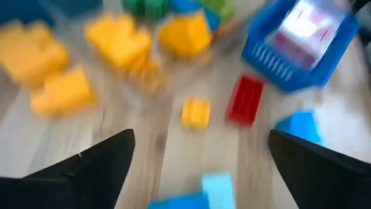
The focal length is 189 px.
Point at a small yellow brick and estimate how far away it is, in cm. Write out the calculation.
Position in the image: (195, 112)
Endpoints: (181, 112), (210, 115)
Apparent span = √((210 - 181)² + (115 - 112)²) = 29 px
Real span ≈ 3.4 cm
Depth = focal length · real span / apparent span = 189 · 3.4 / 29 = 22.2 cm
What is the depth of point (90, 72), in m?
0.24
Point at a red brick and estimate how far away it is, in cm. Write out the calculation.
Position in the image: (245, 99)
Endpoints: (232, 97), (258, 104)
Apparent span = √((258 - 232)² + (104 - 97)²) = 27 px
Real span ≈ 3.5 cm
Depth = focal length · real span / apparent span = 189 · 3.5 / 27 = 24.5 cm
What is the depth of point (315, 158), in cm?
7.3
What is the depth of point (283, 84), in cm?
25.8
